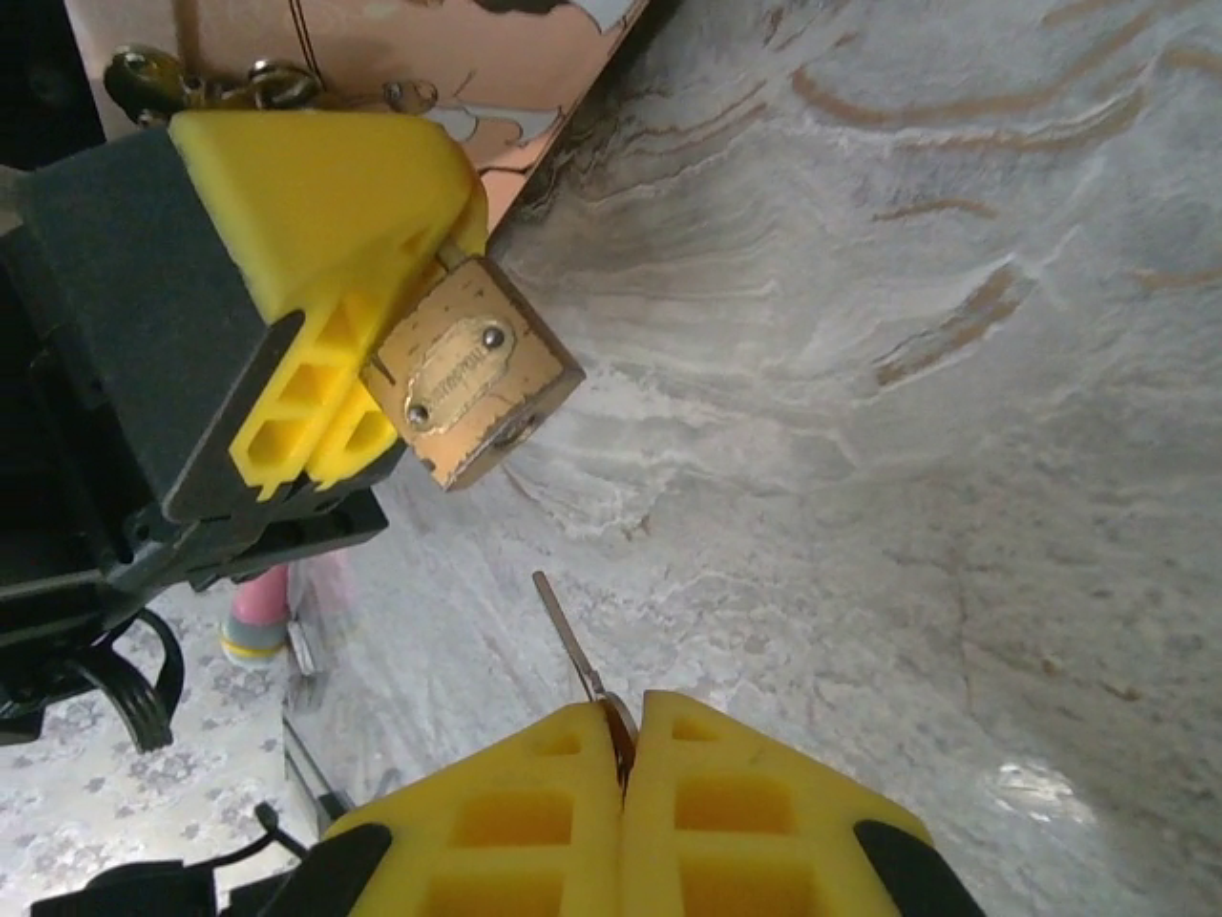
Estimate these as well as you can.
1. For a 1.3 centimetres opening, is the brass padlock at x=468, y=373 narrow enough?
No.
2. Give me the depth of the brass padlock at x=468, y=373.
About 11.5 centimetres.
